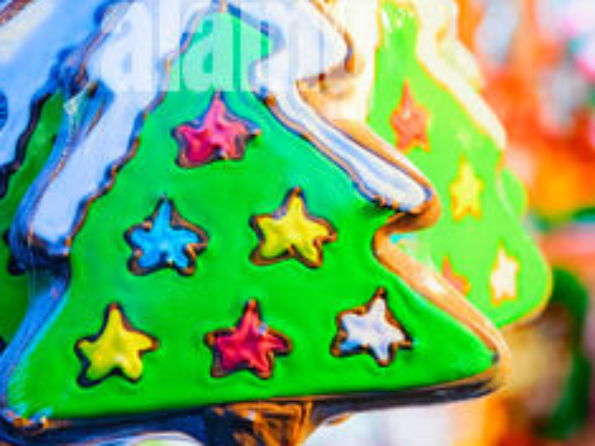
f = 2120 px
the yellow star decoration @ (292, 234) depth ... 413 mm.
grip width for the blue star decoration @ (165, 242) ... 14 mm.
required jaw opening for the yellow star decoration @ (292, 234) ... 15 mm.
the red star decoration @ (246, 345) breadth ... 14 mm.
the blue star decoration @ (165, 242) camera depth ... 413 mm.
